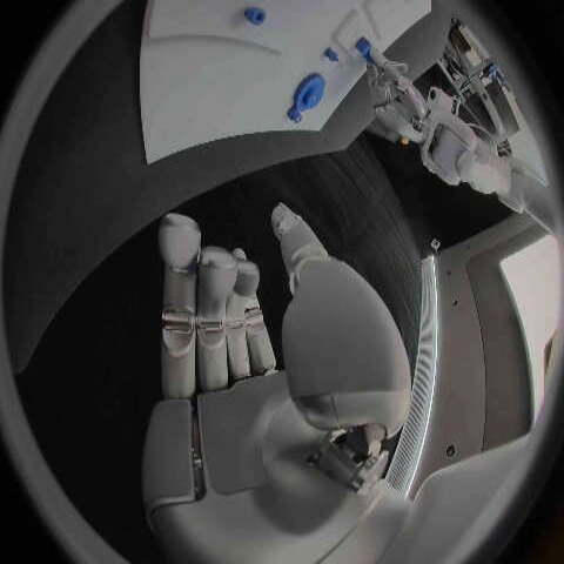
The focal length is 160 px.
Check whether the distance from the camera to the point at [344, 174] is below 59 centimetres. Reply YES or NO.

NO

How far away does the point at [188, 135] sit from the point where this was shot? (in cm) Answer in a sentence.

I'd estimate 13.7 centimetres.

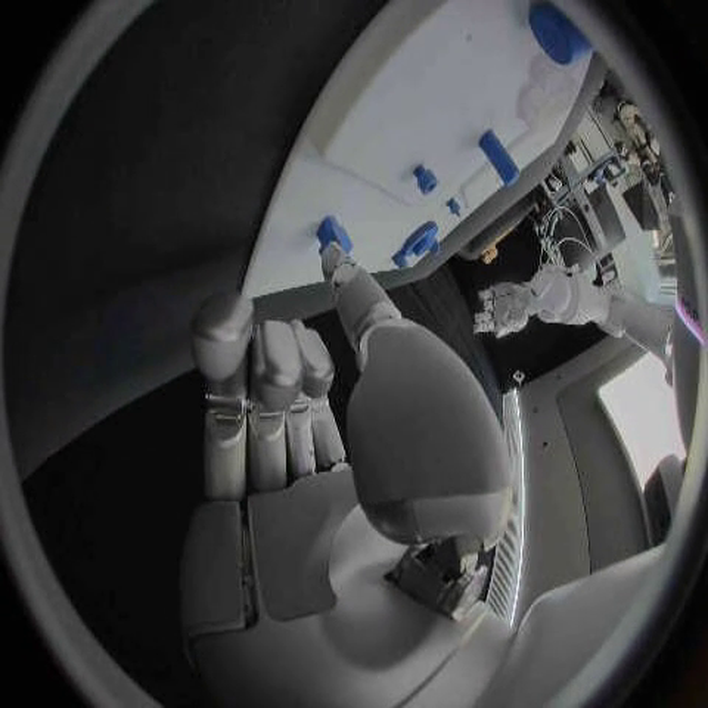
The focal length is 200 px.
Check whether the distance from the camera to the point at [270, 189] is below 6 centimetres. Reply YES or NO.

NO

How far away does the point at [272, 298] sit from the point where this was shot? (in cm) Answer in a sentence.

I'd estimate 19.4 centimetres.

